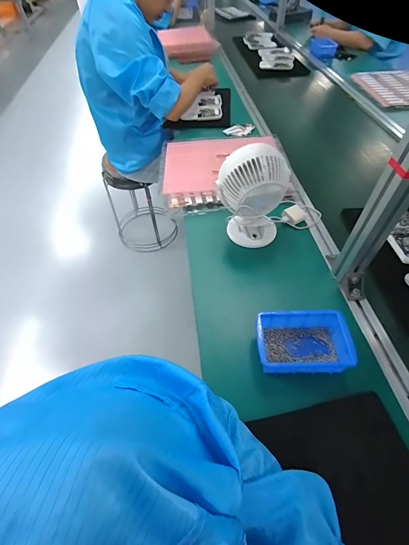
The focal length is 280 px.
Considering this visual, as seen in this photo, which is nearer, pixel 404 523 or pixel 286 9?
pixel 404 523

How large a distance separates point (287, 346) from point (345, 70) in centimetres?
153.6

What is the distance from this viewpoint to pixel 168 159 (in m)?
0.850

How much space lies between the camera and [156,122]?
1059mm

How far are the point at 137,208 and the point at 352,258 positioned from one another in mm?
1518

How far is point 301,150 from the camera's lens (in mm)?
2275

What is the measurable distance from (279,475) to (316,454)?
98 mm

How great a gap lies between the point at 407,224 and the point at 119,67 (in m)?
0.921

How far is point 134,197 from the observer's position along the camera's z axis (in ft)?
5.670

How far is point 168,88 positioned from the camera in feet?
2.874

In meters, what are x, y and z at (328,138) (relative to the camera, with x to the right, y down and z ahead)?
(0.946, -1.020, 2.137)

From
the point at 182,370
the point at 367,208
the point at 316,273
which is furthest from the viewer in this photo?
the point at 316,273

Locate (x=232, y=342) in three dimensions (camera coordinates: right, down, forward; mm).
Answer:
(53, 132, 529)

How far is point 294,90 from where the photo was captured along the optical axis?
1825 millimetres

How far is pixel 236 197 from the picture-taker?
581 mm

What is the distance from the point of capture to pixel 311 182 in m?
2.396

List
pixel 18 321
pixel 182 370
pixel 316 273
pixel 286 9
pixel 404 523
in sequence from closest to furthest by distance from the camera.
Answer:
pixel 182 370 → pixel 404 523 → pixel 316 273 → pixel 286 9 → pixel 18 321

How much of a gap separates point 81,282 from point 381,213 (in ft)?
7.944

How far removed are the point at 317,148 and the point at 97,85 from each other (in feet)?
5.904

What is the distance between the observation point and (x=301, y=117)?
194.9 cm

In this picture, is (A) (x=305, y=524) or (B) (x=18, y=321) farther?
(B) (x=18, y=321)

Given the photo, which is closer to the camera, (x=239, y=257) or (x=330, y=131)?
(x=239, y=257)

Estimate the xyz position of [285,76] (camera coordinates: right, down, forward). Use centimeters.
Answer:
(39.4, -95.0, 136.2)
